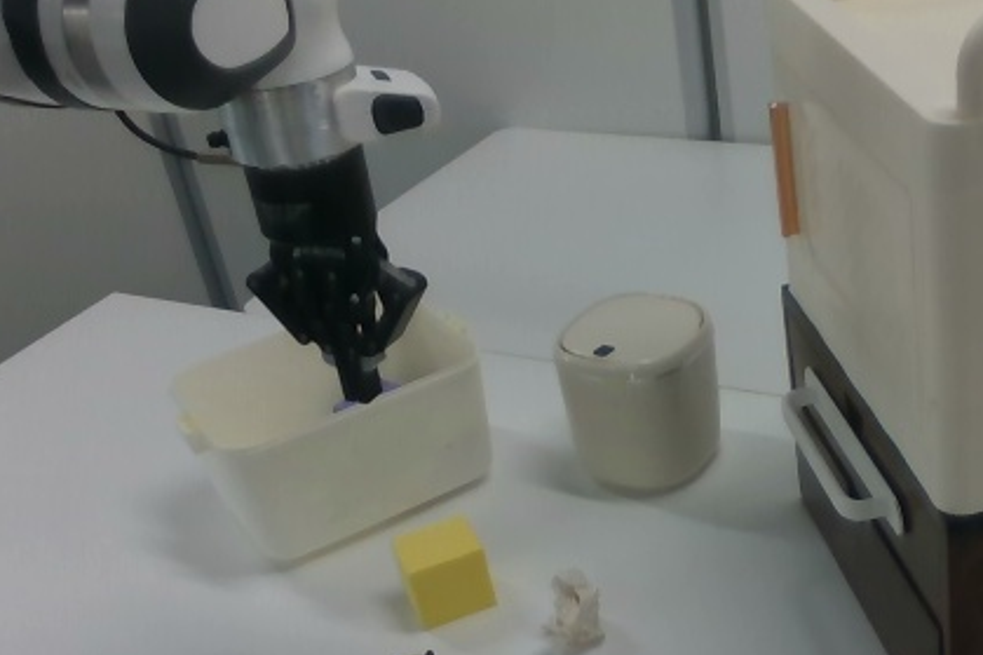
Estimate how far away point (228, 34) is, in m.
0.755
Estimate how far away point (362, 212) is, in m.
0.899
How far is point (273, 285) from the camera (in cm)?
95.3
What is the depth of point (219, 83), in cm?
76.3
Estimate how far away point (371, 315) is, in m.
0.955
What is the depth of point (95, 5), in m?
0.730
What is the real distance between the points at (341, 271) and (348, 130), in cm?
9.7
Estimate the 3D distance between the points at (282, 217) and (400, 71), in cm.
12.0
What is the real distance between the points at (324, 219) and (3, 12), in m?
0.208
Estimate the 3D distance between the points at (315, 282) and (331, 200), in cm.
7.4
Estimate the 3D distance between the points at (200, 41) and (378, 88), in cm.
14.0
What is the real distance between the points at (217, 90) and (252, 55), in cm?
2.7
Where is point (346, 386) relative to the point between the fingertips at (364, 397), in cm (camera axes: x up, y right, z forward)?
0.7, -1.0, -1.4
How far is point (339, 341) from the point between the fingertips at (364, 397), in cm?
4.7
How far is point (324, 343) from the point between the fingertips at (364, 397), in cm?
5.0
